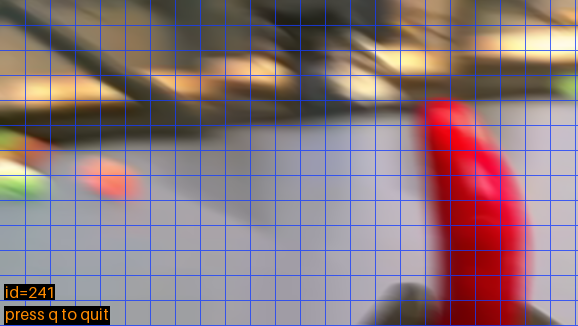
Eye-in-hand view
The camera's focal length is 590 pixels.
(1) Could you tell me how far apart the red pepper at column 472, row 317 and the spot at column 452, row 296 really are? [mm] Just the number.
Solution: 4
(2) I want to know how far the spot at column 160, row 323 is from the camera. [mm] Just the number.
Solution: 387
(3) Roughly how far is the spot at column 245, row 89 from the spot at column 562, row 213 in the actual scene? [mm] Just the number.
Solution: 349
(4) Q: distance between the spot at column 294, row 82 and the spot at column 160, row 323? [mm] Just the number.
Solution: 304
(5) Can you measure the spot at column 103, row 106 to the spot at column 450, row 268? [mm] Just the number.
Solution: 623
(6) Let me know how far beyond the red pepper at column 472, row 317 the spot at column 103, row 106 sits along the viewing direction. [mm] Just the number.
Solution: 583
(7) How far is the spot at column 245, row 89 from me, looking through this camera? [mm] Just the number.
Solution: 639
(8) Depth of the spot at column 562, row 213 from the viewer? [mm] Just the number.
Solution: 435
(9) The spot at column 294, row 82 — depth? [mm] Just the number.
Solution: 610
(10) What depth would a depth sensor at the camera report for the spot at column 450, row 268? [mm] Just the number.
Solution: 76
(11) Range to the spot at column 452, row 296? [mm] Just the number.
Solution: 75
